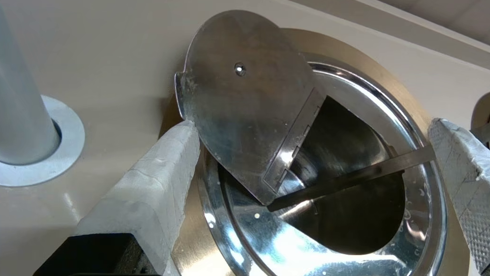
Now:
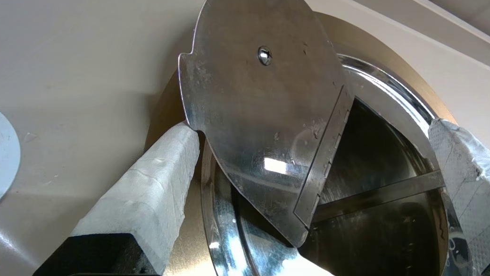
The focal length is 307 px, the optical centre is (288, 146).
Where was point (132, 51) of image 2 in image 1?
[149, 68]
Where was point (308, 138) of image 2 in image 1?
[278, 128]
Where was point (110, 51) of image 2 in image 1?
[134, 69]
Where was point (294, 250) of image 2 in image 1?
[265, 208]
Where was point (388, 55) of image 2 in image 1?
[361, 60]
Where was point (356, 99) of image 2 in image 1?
[327, 97]
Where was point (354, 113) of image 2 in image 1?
[325, 109]
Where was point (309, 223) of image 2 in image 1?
[276, 189]
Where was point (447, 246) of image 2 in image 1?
[402, 216]
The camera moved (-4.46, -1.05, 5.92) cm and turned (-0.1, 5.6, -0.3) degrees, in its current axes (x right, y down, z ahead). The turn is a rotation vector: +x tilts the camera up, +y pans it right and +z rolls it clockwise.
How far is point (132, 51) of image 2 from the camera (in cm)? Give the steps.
In image 1: (149, 68)
Lens distortion: small
With the camera's turn undone = (149, 68) rotated by (0.1, -5.6, 0.3) degrees = (111, 63)
Shift in x = 111 - 132 = -21 px
Pixels from centre = 111 - 288 = -177 px
Depth = (focal length · move right - pixels from centre · move ahead) / shift = (307 · (-4.46) - (-177) · 5.92) / (-21) = (-1369.22 - (-1047.84)) / (-21) = -321.38 / (-21) = 15.3 cm
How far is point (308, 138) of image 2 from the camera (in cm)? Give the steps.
In image 1: (278, 128)
Lens distortion: small
With the camera's turn undone = (278, 128) rotated by (0.1, -5.6, 0.3) degrees = (248, 127)
Shift in x = 248 - 308 = -60 px
Pixels from centre = 248 - 288 = -40 px
Depth = (focal length · move right - pixels from centre · move ahead) / shift = (307 · (-4.46) - (-40) · 5.92) / (-60) = (-1369.22 - (-236.8)) / (-60) = -1132.42 / (-60) = 18.9 cm
